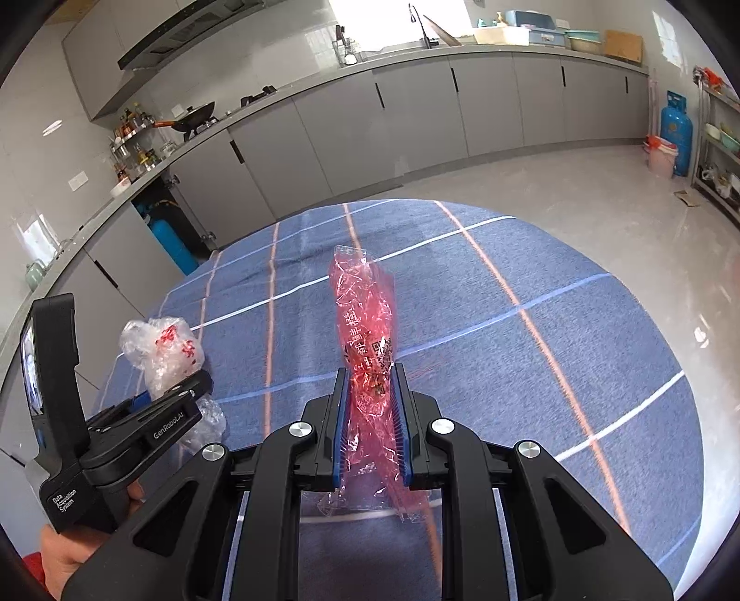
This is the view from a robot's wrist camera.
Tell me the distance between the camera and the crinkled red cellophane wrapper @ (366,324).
5.4 inches
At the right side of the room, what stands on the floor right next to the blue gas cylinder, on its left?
A pinkish bucket
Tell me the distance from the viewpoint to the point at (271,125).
48.0 inches
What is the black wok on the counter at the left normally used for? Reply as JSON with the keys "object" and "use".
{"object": "wok", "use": "cooking or frying food"}
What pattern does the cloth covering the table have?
It has a grid of crossing white, orange and light blue lines on a blue background.
